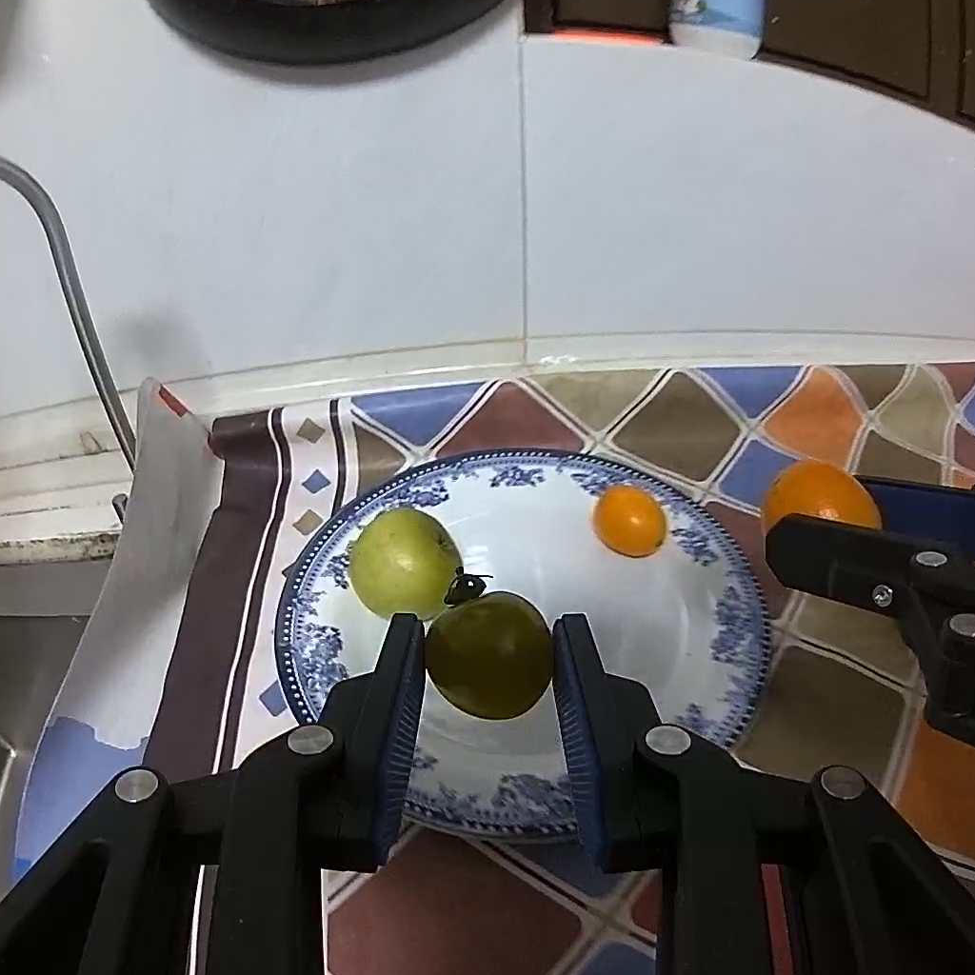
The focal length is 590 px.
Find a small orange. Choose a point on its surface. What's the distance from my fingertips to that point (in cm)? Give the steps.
Where the fingertips would meet: pixel (486, 635), depth ≈ 13.1 cm
Small orange: pixel (628, 520), depth ≈ 27.2 cm
Ahead = object depth − fingertip depth = 27.2 − 13.1 = 14.1 cm
Right of the fingertips ≈ 6.7 cm
Down from the fingertips ≈ -1.7 cm
Straight-line distance = √(ahead² + right² + down²) = √(14.1² + 6.7² + (-1.7)²) = 15.7 cm
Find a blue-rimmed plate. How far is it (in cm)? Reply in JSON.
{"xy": [676, 619], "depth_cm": 24.7}
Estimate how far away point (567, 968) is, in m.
0.137
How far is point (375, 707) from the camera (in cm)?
8.8
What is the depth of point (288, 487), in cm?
33.5
